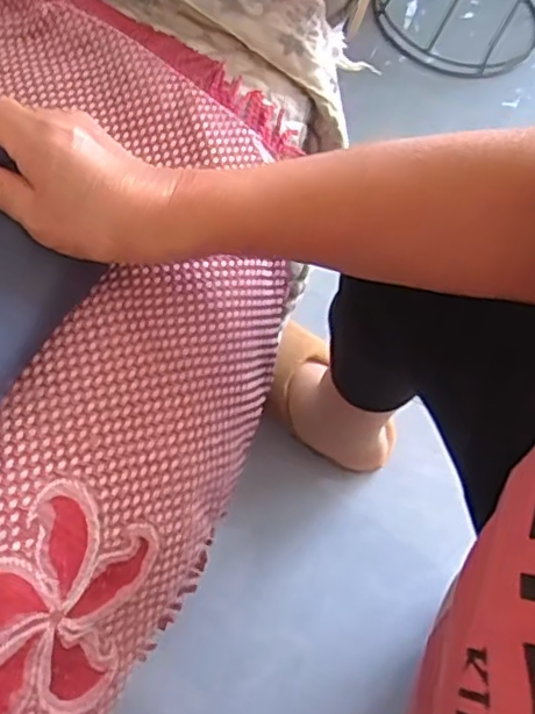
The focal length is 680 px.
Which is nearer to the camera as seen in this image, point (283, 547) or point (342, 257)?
point (342, 257)

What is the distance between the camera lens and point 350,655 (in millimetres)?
779

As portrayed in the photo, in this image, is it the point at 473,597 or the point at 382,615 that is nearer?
the point at 473,597

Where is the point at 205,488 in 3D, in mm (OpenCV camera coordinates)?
(-38, 72, 396)

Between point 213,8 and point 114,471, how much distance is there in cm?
33.2

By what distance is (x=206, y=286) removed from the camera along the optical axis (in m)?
0.408

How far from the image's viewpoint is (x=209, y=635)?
73.6 cm

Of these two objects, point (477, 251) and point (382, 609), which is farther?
point (382, 609)

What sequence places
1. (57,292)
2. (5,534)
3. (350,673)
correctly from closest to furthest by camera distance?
(5,534) → (57,292) → (350,673)

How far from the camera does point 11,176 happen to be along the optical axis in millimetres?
340

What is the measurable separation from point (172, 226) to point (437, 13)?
1.227 metres

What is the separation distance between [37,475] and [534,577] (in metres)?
0.224

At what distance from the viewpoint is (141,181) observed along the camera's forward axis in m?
0.340

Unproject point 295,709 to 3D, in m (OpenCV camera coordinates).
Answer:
(0.020, 0.343, 0.732)

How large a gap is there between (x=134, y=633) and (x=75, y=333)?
16.0 cm

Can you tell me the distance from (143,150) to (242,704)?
560 millimetres

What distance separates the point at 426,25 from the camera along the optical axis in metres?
1.373

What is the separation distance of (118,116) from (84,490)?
244mm

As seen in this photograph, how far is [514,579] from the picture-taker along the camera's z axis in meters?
0.307

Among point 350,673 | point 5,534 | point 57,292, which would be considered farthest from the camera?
point 350,673

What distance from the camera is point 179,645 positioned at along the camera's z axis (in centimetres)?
72.7

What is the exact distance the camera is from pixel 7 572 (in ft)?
1.049

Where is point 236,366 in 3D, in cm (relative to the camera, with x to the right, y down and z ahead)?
(-2.2, 0.4, 42.4)
